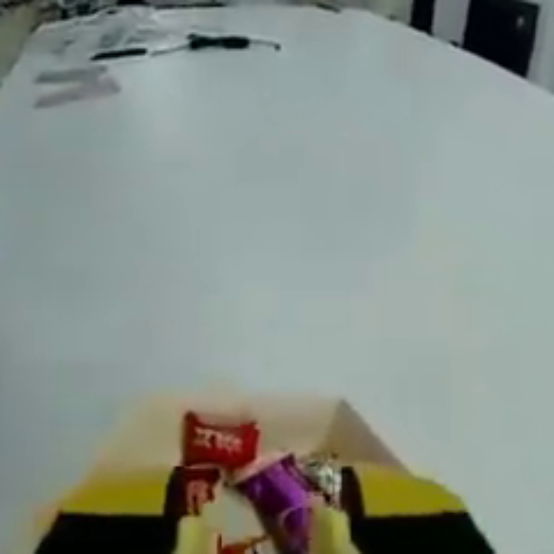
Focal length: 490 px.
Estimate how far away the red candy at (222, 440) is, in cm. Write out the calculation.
Actual span ~ 4.1 cm
Endpoints: (184, 438), (258, 443)
Apparent span = sqrt((258 - 184)**2 + (443 - 438)**2) = 74 px
Distance = focal length * actual span / apparent span = 490 * 4.1 / 74 = 27.1 cm
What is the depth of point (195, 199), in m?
0.485
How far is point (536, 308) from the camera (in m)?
0.378
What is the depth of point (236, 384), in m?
0.310
